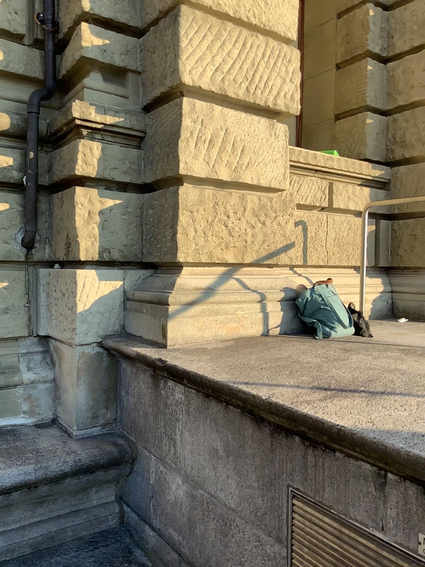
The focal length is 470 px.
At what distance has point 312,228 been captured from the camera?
13.0 feet

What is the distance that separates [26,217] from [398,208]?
3.29 meters

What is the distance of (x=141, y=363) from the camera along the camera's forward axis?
2.58m

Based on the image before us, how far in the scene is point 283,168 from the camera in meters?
3.15

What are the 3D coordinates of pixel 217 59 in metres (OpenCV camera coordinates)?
(0.03, -1.31, 2.82)

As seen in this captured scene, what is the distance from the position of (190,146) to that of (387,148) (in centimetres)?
260

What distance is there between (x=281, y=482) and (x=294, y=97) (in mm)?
2427

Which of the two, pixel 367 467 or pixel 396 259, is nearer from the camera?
pixel 367 467

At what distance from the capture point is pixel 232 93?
2891mm

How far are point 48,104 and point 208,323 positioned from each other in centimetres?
190

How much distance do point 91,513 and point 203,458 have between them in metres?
1.05

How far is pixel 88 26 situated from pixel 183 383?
7.66 ft

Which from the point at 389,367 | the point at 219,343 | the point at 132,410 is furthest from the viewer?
the point at 132,410

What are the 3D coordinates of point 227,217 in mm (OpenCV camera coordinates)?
(102, -373, 2910)

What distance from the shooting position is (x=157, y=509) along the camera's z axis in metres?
2.63

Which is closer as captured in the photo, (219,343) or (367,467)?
(367,467)

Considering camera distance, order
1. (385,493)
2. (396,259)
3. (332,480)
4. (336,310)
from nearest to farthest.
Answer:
(385,493) → (332,480) → (336,310) → (396,259)

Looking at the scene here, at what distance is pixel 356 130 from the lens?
457 cm

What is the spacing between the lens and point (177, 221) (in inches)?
107

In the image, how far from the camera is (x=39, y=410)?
3061 millimetres

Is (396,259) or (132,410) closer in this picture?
(132,410)

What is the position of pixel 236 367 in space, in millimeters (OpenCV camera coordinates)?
(111, 396, 2059)

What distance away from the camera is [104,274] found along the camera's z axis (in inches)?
114
